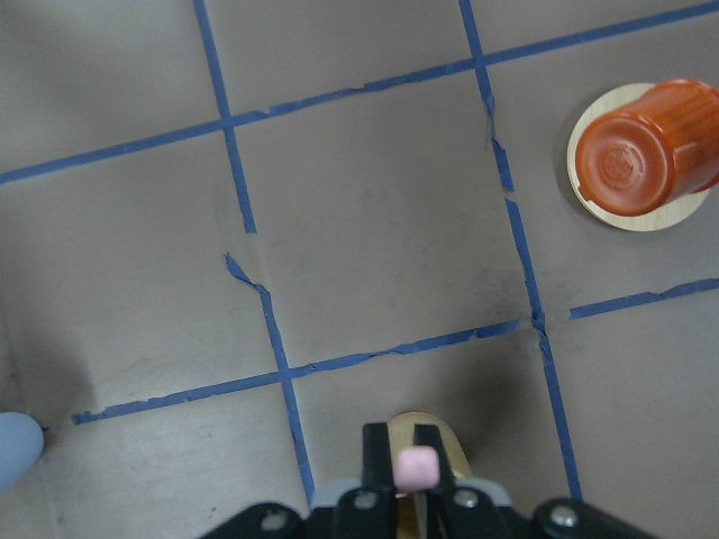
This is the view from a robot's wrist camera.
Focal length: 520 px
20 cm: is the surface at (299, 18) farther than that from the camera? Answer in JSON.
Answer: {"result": true}
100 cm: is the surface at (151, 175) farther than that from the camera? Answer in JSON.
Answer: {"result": false}
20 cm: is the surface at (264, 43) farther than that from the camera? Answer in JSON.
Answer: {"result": true}
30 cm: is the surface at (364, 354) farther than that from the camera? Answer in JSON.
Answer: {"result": true}
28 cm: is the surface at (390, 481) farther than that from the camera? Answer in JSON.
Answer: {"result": false}
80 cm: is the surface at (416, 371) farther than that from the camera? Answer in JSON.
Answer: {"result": false}
